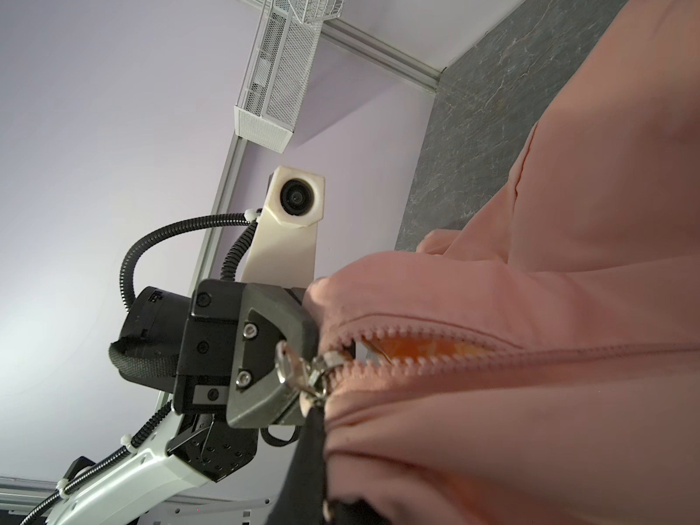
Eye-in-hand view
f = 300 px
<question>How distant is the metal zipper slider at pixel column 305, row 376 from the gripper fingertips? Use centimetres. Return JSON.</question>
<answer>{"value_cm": 1.5}</answer>
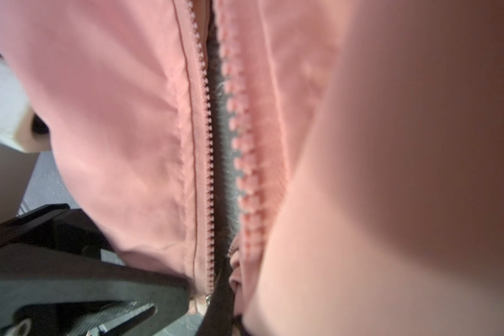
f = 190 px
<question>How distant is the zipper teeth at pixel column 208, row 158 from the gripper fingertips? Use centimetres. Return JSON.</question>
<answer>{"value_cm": 5.3}</answer>
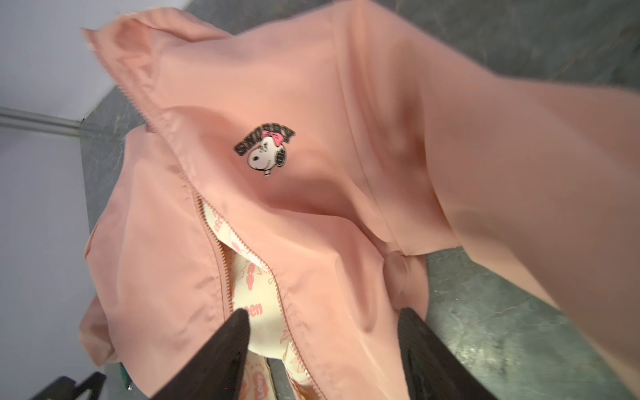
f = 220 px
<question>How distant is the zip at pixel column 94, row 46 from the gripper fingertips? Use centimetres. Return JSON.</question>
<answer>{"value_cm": 27.7}</answer>
